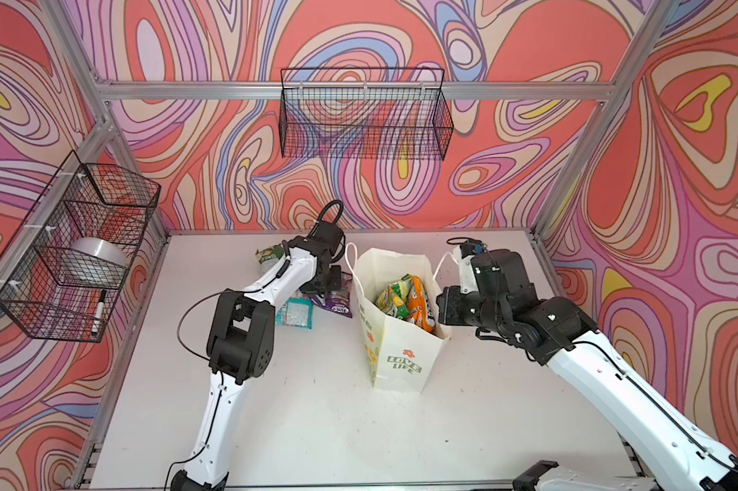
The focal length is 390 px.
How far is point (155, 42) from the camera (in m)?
0.862
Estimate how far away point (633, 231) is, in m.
0.883
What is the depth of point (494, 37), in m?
0.868
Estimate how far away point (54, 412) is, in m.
0.792
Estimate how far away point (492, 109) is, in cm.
99.3
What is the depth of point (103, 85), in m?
0.893
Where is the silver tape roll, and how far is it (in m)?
(101, 252), 0.747 m
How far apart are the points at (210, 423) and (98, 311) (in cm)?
31.3
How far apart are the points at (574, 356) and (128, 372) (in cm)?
91.5
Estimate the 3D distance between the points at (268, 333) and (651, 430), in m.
0.493
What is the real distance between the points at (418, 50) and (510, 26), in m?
0.197
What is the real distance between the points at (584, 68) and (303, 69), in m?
0.652
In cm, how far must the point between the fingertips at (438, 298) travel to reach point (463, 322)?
10.5
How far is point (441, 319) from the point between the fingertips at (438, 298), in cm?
10.7
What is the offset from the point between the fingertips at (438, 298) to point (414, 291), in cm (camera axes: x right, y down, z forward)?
-2.4, -0.8, 10.7
